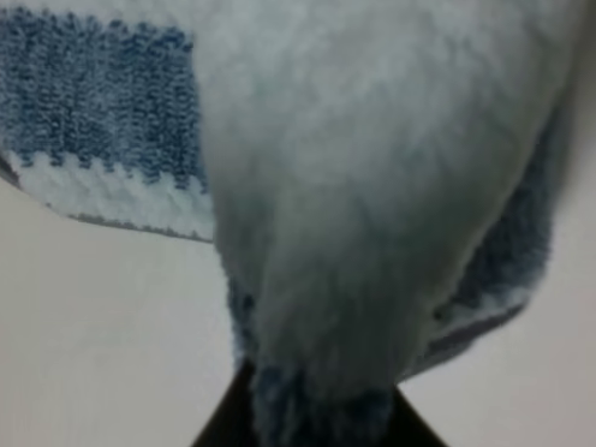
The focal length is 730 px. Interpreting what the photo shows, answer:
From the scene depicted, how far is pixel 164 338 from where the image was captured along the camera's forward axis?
26.9 centimetres

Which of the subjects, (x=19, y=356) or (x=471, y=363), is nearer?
(x=471, y=363)

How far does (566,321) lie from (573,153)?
2.01 inches

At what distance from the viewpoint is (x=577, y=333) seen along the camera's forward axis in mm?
223

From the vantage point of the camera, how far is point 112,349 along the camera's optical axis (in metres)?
0.277

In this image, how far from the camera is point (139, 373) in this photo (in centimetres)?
27.7

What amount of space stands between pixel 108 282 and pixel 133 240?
0.022 meters

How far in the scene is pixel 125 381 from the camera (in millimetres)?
281

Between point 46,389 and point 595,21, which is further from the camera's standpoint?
point 46,389

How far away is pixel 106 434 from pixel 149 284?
0.236 feet

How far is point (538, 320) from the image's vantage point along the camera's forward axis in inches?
8.85

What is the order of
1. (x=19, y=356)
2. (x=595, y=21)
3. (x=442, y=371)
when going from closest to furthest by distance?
(x=595, y=21) < (x=442, y=371) < (x=19, y=356)

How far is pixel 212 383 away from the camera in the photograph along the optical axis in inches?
10.58

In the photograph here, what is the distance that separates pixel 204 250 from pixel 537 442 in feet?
0.405

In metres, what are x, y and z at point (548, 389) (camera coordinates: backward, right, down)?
(-0.231, 0.077, 0.051)

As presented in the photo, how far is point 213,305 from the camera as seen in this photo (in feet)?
0.846

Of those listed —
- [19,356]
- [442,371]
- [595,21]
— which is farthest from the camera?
[19,356]

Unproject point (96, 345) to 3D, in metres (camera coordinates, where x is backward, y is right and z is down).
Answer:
(-0.279, -0.077, 0.047)

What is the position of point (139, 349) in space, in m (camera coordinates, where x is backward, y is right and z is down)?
(-0.273, -0.059, 0.047)

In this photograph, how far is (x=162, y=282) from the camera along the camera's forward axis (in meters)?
0.261

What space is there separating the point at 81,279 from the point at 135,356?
35 mm

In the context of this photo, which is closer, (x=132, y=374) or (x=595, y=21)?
(x=595, y=21)

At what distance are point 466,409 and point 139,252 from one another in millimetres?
122
